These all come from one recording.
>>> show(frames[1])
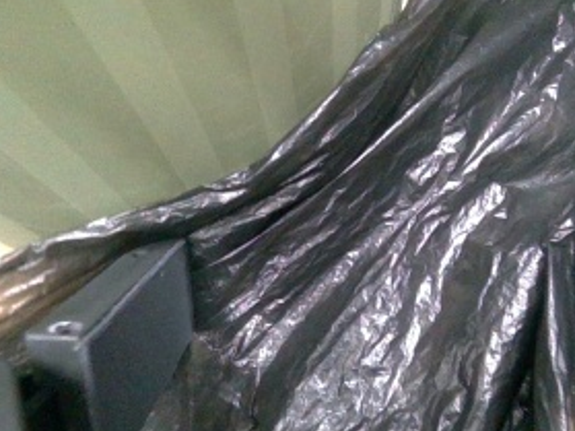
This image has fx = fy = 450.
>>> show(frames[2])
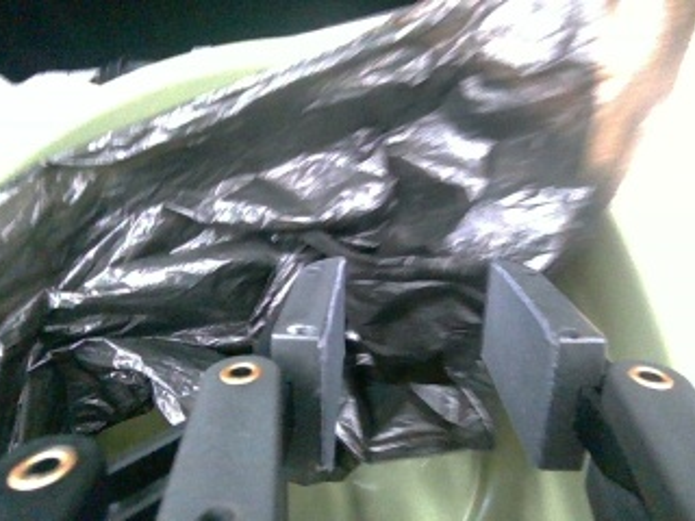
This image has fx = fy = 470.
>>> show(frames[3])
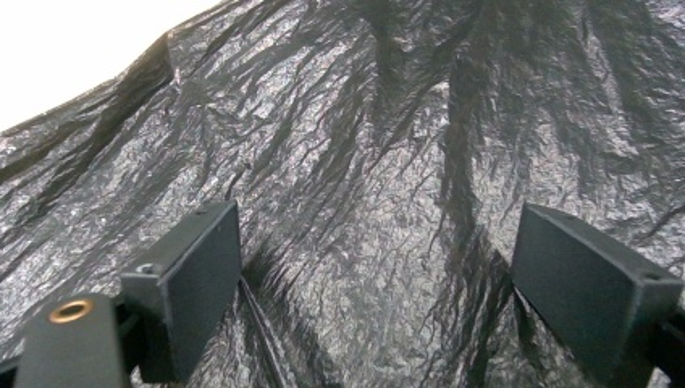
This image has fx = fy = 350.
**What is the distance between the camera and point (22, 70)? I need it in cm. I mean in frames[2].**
114.9 centimeters

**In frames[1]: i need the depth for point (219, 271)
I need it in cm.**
9.6 centimeters

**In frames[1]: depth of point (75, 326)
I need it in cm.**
6.4 centimeters

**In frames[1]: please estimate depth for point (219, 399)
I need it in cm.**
9.0 centimeters

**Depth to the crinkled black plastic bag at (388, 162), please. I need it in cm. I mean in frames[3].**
12.6 centimeters

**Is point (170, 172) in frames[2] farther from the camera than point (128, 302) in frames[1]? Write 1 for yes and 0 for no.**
1

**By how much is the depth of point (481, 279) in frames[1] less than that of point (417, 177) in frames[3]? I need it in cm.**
3.3 centimeters

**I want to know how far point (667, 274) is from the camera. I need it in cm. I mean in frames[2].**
30.2 centimeters

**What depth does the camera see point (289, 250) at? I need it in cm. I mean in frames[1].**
9.6 centimeters

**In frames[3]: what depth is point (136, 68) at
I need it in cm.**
14.3 centimeters

